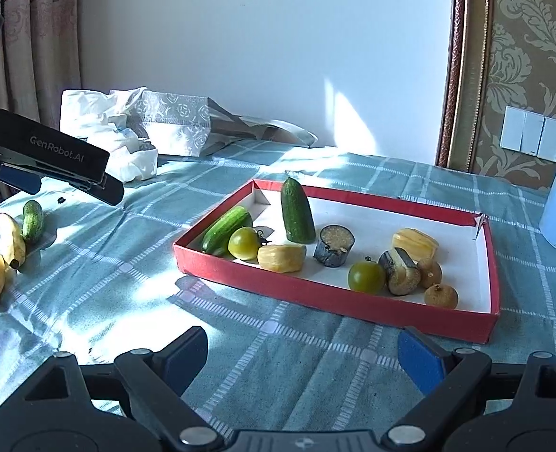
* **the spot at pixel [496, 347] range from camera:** 25.5 cm
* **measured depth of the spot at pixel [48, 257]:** 39.8 cm
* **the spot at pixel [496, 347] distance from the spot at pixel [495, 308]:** 3.7 cm
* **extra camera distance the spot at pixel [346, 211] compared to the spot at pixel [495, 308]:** 19.8 cm
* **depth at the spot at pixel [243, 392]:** 23.9 cm
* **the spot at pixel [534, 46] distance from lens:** 49.6 cm
